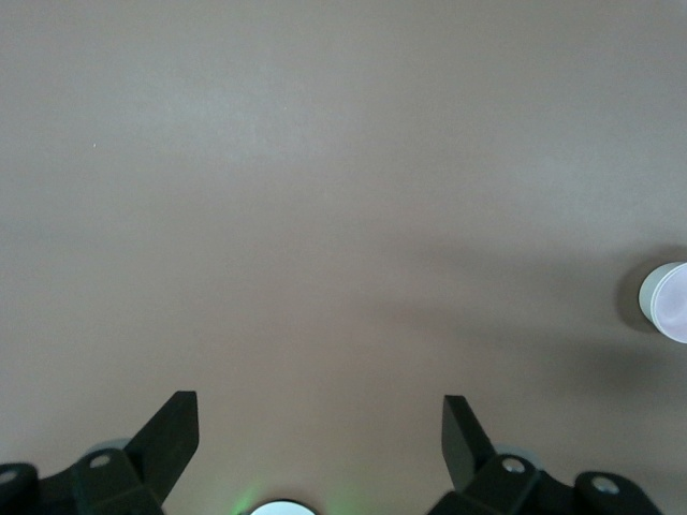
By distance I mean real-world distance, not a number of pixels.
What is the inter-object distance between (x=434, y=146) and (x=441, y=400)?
1.289 ft

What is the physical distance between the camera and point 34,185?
0.62 meters

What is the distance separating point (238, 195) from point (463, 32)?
387 millimetres

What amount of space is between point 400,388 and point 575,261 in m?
0.33

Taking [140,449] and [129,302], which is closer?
[140,449]

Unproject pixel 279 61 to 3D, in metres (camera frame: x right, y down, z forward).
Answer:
(-0.094, -0.280, 0.577)

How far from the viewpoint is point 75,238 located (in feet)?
2.08

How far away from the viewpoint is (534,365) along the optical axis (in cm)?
64.6

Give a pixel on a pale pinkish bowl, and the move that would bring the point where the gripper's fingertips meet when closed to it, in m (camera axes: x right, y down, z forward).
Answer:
(668, 300), offset (0.480, -0.006, 0.438)

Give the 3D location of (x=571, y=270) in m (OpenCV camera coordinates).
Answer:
(0.336, 0.013, 0.618)

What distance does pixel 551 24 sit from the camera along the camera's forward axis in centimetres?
55.7

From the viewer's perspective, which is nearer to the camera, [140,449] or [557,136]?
[140,449]

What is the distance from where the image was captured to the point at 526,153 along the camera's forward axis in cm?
59.0

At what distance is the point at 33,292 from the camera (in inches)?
25.59

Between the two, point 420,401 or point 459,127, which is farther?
point 420,401

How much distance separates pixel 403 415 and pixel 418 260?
0.836 feet

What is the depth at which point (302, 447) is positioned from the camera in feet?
2.25

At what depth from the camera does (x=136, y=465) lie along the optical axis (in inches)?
4.54
